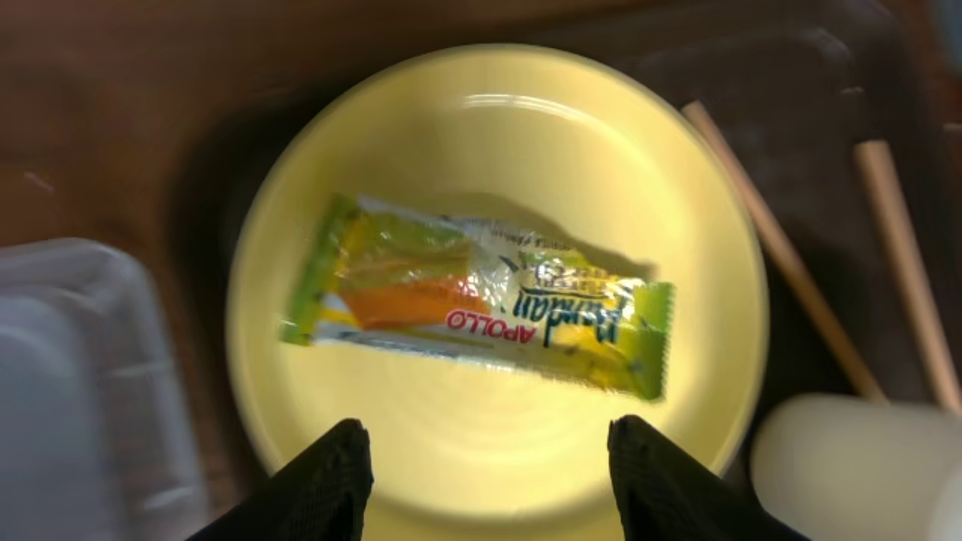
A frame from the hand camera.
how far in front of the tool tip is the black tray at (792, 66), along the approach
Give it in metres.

Approx. 0.144m.

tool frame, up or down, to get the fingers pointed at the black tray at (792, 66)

Move the gripper up.

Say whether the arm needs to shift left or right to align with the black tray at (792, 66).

Right for the black tray at (792, 66).

